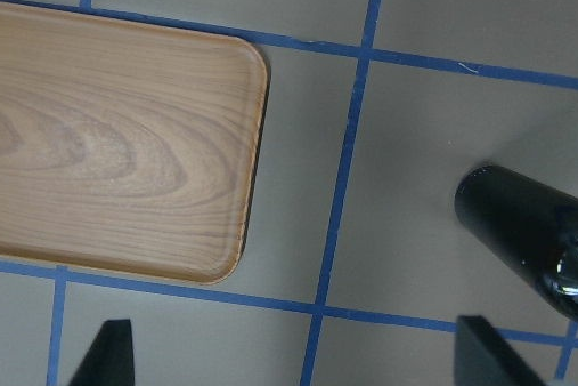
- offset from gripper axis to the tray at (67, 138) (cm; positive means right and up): [-17.5, +2.5]
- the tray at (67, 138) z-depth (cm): 46.8
